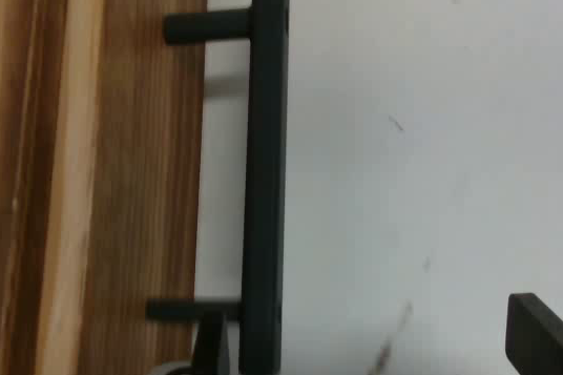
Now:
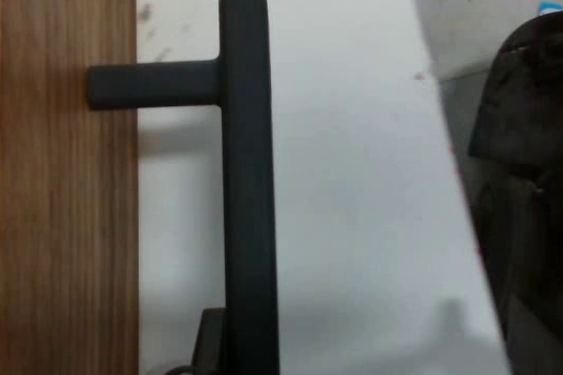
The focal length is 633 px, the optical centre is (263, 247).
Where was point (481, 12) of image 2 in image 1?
out of view
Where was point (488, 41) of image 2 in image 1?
out of view
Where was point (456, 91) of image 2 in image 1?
out of view
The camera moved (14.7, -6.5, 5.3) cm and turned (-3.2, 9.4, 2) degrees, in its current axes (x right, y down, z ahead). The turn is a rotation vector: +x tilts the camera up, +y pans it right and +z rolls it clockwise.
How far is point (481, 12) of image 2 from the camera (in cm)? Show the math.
Match in image 1: out of view, so can't triangulate
Estimated depth ≈ 79.2 cm
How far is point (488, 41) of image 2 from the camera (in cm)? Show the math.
Match in image 1: out of view, so can't triangulate
Estimated depth ≈ 78.8 cm
